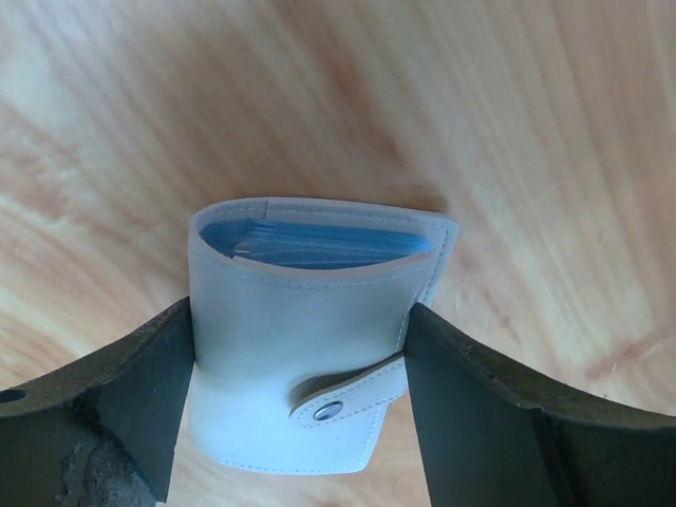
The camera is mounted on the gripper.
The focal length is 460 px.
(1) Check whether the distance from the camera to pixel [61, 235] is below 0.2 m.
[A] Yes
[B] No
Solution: A
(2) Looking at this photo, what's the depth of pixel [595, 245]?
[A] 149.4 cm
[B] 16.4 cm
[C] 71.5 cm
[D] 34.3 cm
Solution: B
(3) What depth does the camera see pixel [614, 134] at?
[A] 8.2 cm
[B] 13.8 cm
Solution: B
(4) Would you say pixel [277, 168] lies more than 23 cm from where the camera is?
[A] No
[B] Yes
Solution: A
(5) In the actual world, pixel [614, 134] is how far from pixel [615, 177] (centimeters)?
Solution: 1.6 cm
